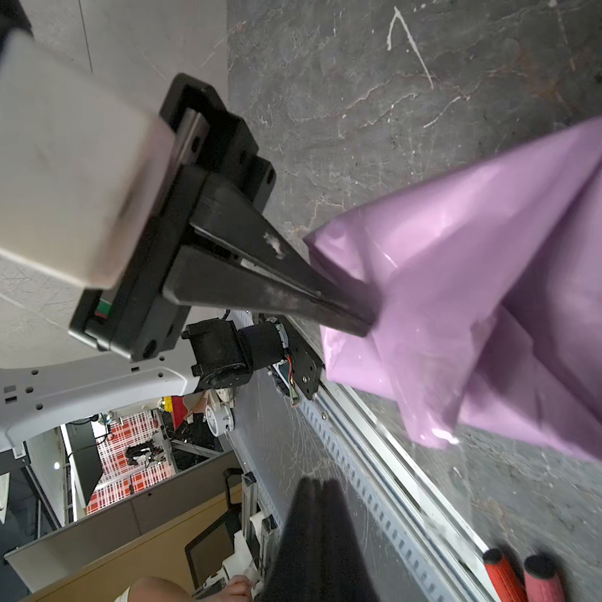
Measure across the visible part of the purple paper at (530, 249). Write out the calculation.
Physical span: about 7.3 cm
Edge pixels: (512, 437), (542, 138)
Span in the image = sqrt((542 - 512)^2 + (437 - 138)^2) = 301 px
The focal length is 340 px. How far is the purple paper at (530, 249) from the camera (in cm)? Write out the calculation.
Distance = focal length * physical span / span in the image = 340 * 7.3 / 301 = 8.2 cm
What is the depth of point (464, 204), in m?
0.100
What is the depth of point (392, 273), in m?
0.128
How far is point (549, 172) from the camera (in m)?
0.079
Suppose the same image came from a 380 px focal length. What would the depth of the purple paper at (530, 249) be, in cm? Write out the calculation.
Distance = focal length * physical span / span in the image = 380 * 7.3 / 301 = 9.2 cm
